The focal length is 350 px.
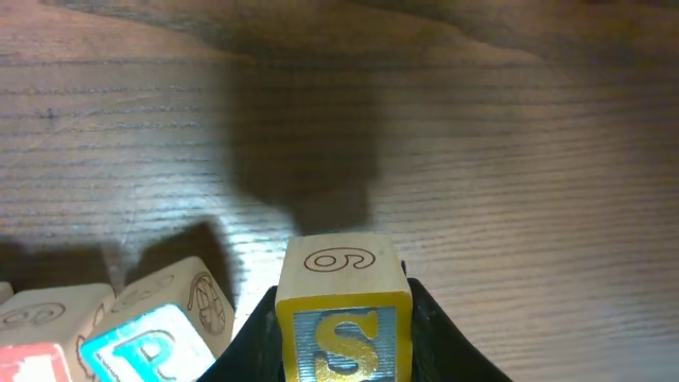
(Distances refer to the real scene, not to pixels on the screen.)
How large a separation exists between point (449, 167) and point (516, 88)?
0.122 ft

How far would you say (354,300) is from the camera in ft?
0.25

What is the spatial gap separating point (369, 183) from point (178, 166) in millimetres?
65

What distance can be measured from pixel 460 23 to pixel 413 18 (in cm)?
1.7

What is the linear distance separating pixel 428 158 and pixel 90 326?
4.85 inches

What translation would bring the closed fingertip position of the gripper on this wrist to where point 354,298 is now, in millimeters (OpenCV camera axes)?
(4, -11, -19)

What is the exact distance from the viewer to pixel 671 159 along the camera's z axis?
0.476ft

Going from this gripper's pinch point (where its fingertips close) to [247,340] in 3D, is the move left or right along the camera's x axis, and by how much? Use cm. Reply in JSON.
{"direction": "left", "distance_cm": 1.7}

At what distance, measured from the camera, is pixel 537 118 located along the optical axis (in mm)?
130

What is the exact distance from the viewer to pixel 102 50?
10.1 centimetres

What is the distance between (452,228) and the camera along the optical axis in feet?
0.45

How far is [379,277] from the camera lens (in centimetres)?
8.2

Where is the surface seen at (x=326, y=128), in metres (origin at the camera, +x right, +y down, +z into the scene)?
(-0.003, -0.021, 0.118)

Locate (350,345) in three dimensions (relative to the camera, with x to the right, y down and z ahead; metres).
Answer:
(0.003, 0.035, 0.078)

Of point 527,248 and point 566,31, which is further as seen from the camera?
point 527,248

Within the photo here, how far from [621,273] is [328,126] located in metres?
0.15

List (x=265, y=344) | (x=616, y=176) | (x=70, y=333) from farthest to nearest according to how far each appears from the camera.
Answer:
(x=616, y=176)
(x=70, y=333)
(x=265, y=344)

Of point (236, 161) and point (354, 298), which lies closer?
point (354, 298)

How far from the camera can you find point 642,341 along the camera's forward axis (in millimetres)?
171

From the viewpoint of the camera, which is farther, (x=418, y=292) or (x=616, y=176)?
(x=616, y=176)

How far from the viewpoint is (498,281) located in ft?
0.48

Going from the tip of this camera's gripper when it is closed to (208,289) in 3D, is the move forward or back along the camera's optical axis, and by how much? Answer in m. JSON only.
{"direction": "forward", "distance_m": 0.021}

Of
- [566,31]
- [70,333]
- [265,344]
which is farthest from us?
[566,31]

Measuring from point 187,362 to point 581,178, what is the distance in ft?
0.52

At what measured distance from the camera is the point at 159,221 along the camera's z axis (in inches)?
4.59

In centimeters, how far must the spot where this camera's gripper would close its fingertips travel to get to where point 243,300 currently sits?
4.9

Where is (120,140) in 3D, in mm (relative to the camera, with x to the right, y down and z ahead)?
(-68, -15, 108)
